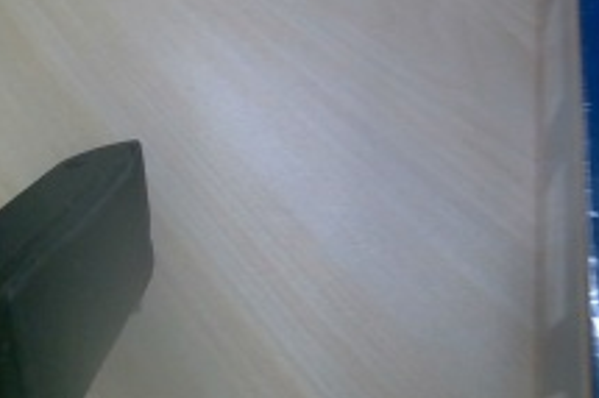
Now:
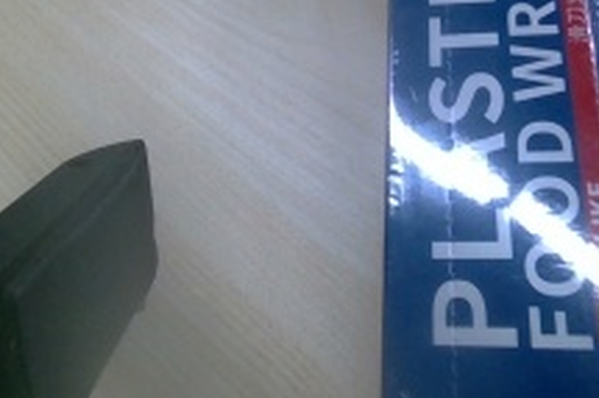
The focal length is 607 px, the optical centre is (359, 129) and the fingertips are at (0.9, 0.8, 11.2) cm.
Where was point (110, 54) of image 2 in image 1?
[266, 81]
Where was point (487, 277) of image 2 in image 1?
out of view
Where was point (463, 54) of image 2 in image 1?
out of view
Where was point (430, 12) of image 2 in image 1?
out of view
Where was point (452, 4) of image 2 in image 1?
out of view
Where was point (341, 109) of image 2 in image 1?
[486, 151]
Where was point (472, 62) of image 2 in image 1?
out of view
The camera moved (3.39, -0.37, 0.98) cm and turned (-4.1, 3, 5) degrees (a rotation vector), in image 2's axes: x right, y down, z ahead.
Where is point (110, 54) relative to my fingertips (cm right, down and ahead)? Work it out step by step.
Match in image 1: (266, 81)
Lens distortion: small
With the camera's turn undone = (266, 81) rotated by (4.1, -3, -5) degrees = (227, 46)
Parallax in x = 227 - 110 = 117 px
Pixels from centre = 227 - 359 = -132 px
Depth = (focal length * move right - pixels from centre * move ahead) / parallax = (607 * 3.39 - (-132) * 0.98) / 117 = (2057.73 - (-129.36)) / 117 = 2187.09 / 117 = 18.7 cm
Right of the camera = (x - centre x) * depth / focal length = (110 - 359) * 18.7 / 607 = -7.7 cm
Down from the camera = (y - centre y) * depth / focal length = (54 - 129) * 18.7 / 607 = -2.3 cm
From the fingertips = (right, down, depth) - fingertips = (-7.7, -2.3, 18.7) - (0.9, 0.8, 11.2) = (-8.6, -3.1, 7.5) cm
Between the fingers? no
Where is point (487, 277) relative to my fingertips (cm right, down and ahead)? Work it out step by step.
Match in image 1: out of view, so can't triangulate
Depth by eye ≈ 10.1 cm
Right of the camera = (x - centre x) * depth / focal length = (487 - 359) * 10.1 / 607 = 2.1 cm
Down from the camera = (y - centre y) * depth / focal length = (277 - 129) * 10.1 / 607 = 2.5 cm
From the fingertips = (right, down, depth) - fingertips = (2.1, 2.5, 10.1) - (0.9, 0.8, 11.2) = (1.2, 1.7, -1.1) cm
Between the fingers? maybe
